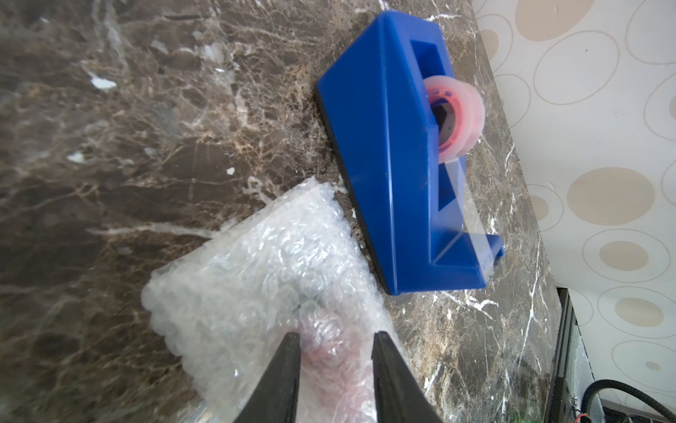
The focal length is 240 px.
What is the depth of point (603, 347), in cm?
51.2
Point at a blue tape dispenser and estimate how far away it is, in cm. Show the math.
Position in the image: (402, 165)
Endpoints: (373, 21), (462, 289)
Size in pixels = sqrt((462 - 373)^2 + (289 - 21)^2) = 282 px
Physical size ≈ 14.3 cm
Distance = focal length * physical size / size in pixels = 240 * 14.3 / 282 = 12.2 cm
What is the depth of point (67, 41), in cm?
9.2
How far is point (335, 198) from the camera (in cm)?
16.3
